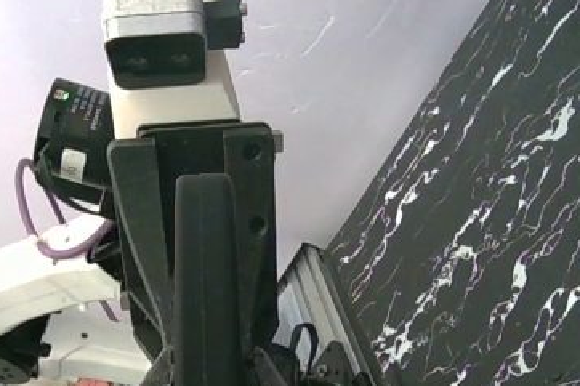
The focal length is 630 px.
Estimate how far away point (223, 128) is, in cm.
28.2
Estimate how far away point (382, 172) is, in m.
0.810
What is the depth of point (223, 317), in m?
0.115
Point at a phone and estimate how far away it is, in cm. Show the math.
Pixel: (207, 269)
Edges: (174, 371), (244, 369)
Size in the image = √((244 - 174)² + (371 - 369)²) = 70 px
Physical size ≈ 1.2 cm
Distance from the camera = focal length × physical size / size in the image = 630 × 1.2 / 70 = 10.8 cm
